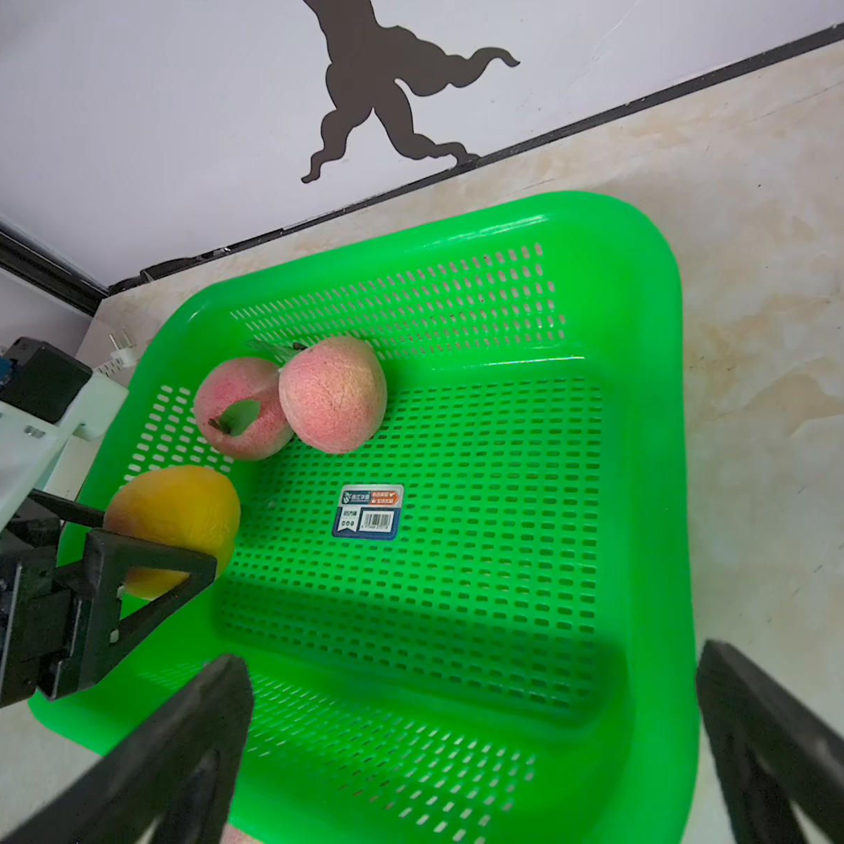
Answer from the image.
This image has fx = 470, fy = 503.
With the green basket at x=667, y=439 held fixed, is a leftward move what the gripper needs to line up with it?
no
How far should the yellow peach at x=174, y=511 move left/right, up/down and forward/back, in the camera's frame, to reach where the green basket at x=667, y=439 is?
right by 25 centimeters, then up by 5 centimeters, then back by 12 centimeters
